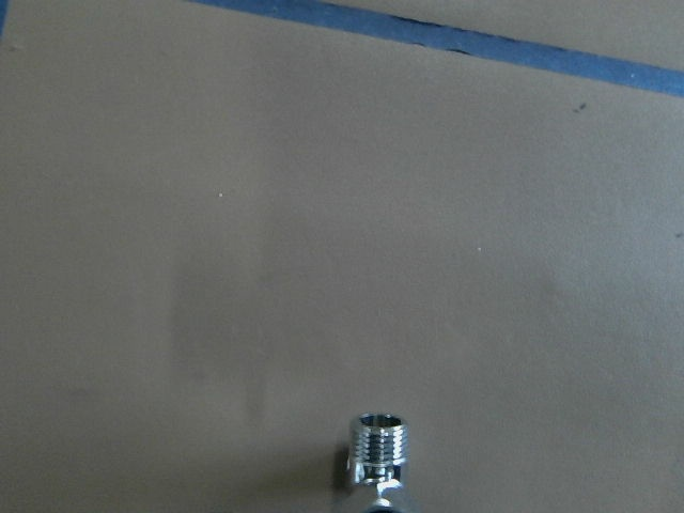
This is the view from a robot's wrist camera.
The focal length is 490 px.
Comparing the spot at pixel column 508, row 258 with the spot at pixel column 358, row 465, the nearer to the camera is the spot at pixel column 358, row 465.
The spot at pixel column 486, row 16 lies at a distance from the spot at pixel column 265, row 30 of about 0.09 m.
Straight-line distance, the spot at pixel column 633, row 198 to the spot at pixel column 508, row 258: 0.06 m.
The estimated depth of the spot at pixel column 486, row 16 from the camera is 0.20 m.
